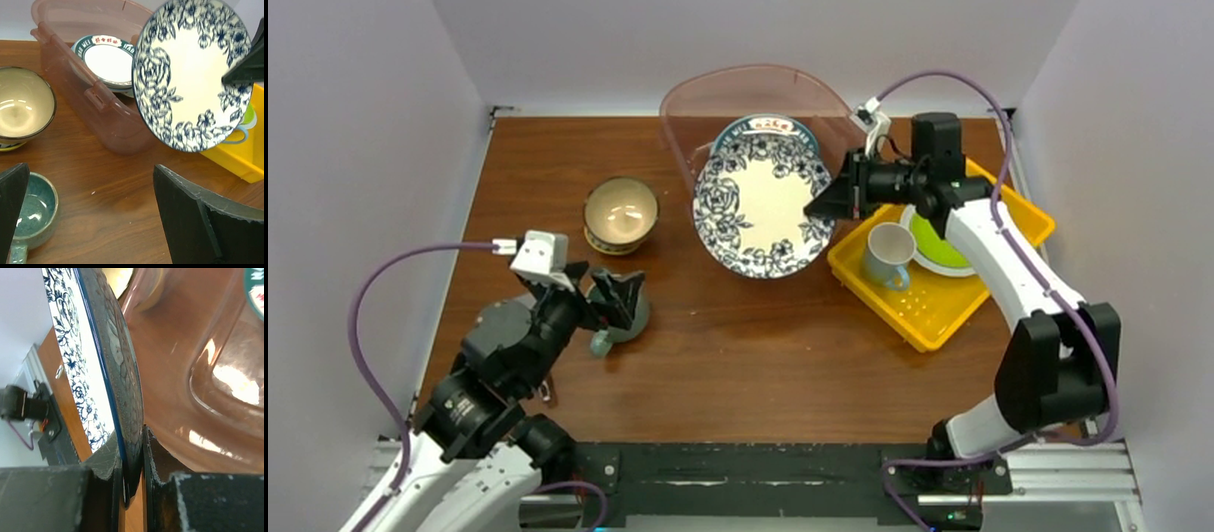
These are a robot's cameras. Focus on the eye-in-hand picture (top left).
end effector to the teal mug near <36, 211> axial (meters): 0.06
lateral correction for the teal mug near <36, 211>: left
